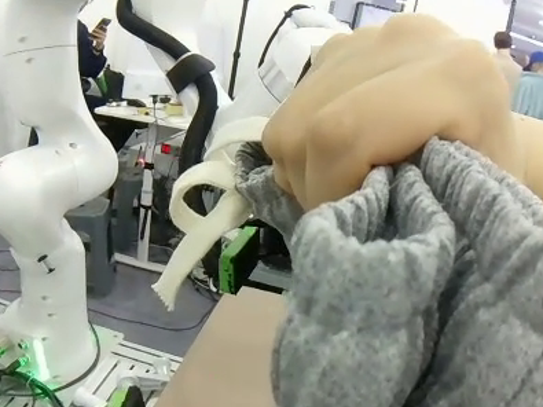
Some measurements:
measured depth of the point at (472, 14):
3.99 metres
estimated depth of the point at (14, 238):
0.62 metres
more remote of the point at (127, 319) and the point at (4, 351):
the point at (127, 319)
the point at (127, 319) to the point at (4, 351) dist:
1.50 metres
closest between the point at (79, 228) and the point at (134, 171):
the point at (79, 228)
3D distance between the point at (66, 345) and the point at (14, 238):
0.22 metres
